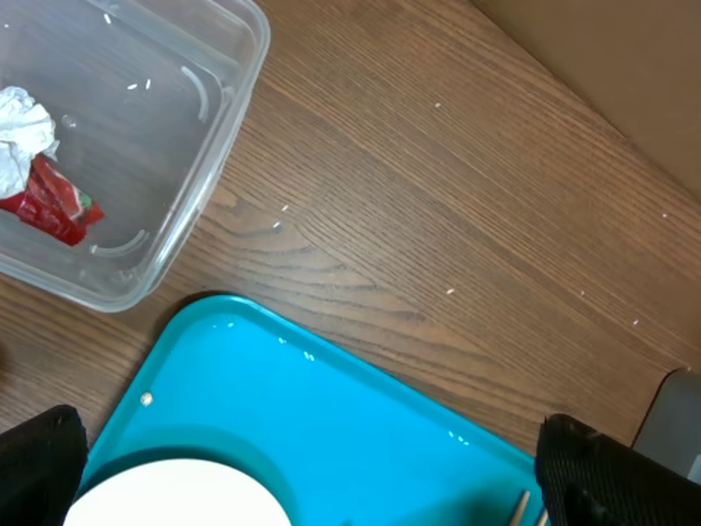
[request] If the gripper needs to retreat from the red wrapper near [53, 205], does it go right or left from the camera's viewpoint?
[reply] right
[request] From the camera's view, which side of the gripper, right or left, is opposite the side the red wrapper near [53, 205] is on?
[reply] right
